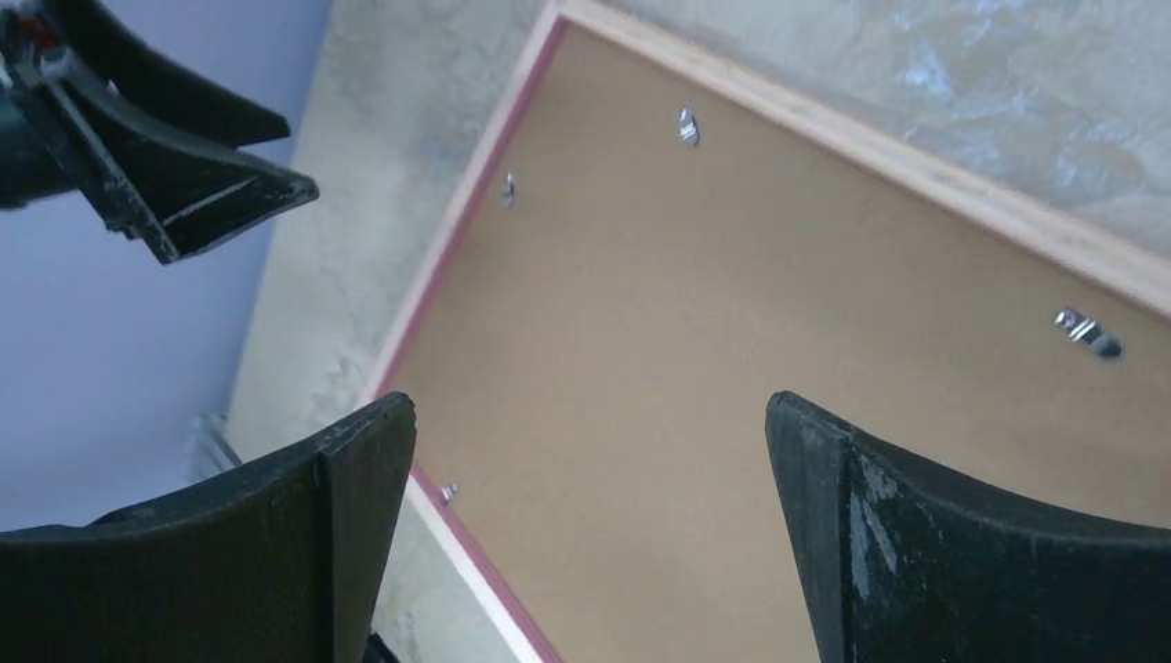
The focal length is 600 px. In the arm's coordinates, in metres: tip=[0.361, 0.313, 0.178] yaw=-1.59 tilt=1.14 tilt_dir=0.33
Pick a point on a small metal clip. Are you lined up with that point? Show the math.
Small metal clip: at (1083, 330)
Going straight down, the gripper lands at: (802, 408)
Gap right in the image ~ 0.106 m
Gap up in the image ~ 0.027 m
Image right, in the arm's axes = (cos(yaw), sin(yaw)) = (cos(-1.59), sin(-1.59)) = (-0.019, -1.000)
Image up, in the arm's axes = (-sin(yaw), cos(yaw)) = (1.000, -0.019)
Move = gap right * image right + gap up * image up = 0.106 * (-0.019, -1.000) + 0.027 * (1.000, -0.019) = (0.025, -0.107) m
Goal = tip + move = (0.361, 0.313) + (0.025, -0.107) = (0.386, 0.206) m
Length of the move = sqrt(0.025**2 + (-0.107)**2) = 0.110 m
Lined up (within 0.02 m)? 0.110 >= 0.02, so no
